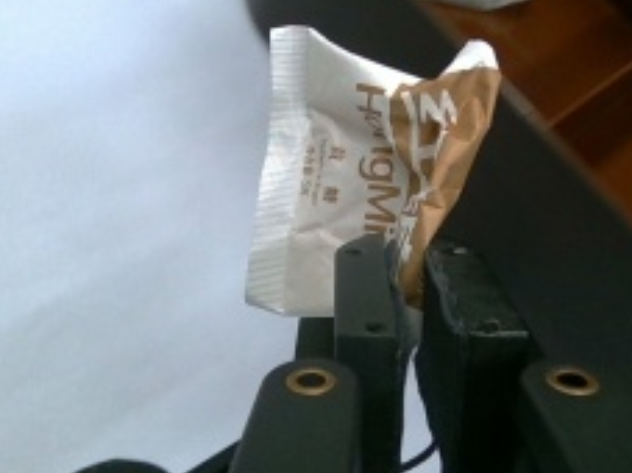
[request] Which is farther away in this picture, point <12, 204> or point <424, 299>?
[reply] Point <12, 204>.
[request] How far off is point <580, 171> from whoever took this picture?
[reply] 12 cm.
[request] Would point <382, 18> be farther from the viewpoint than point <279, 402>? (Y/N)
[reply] Y.
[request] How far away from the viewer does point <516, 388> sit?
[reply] 7 cm.
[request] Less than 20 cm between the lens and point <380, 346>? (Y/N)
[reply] Y.
